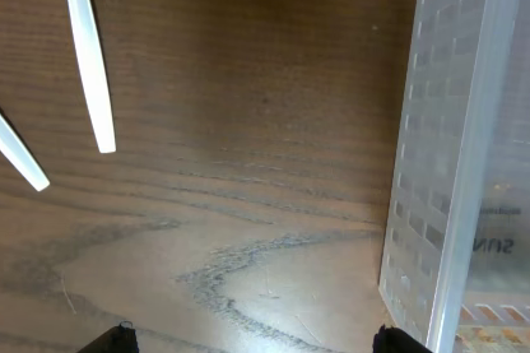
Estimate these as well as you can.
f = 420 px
If we moved the white handle @ x=83, y=19 instead of the camera, which way sideways would it need to go to be horizontally centred in the photo?
A) left B) right
=> B) right
Relative to the gripper, is the spoon @ x=12, y=145 on the left side?
A) No B) Yes
=> B) Yes
The spoon @ x=12, y=145 stays where it is. Does the white handle @ x=83, y=19 need to move up or down in the image to get there?
A) up B) down
=> B) down
